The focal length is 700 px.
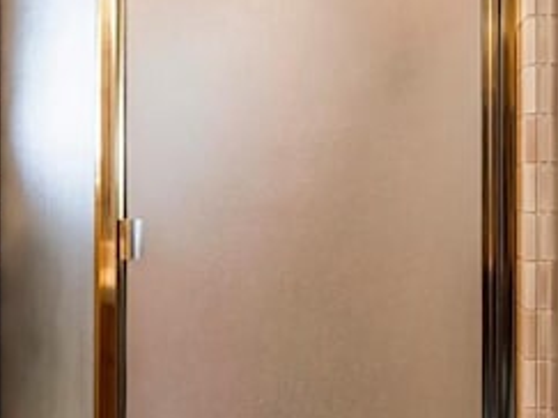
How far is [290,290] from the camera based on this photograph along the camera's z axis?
4.30 feet

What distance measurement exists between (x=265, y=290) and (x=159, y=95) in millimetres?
420

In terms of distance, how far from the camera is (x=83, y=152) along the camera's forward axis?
147cm

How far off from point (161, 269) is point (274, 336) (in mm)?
250

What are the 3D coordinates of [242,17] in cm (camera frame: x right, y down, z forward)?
(-6, -35, 133)

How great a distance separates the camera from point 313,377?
1303 millimetres

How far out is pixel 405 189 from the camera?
4.16 ft

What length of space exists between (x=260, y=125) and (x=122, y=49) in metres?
0.31

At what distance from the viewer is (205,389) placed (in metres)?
1.35

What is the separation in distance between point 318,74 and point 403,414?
2.12 ft

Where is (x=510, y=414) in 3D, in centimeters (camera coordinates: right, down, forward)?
(43, 38, 124)

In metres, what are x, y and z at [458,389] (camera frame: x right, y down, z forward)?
(0.33, 0.33, 1.25)

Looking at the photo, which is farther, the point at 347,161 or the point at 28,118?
the point at 28,118

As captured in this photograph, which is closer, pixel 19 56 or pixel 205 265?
pixel 205 265

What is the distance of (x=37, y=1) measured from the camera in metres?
1.68

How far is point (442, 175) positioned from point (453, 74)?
0.60 ft

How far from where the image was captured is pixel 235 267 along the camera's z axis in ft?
4.38

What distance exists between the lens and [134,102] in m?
1.39

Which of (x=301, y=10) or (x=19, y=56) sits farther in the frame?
(x=19, y=56)

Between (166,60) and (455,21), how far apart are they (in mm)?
545

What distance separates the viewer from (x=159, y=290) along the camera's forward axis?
54.1 inches
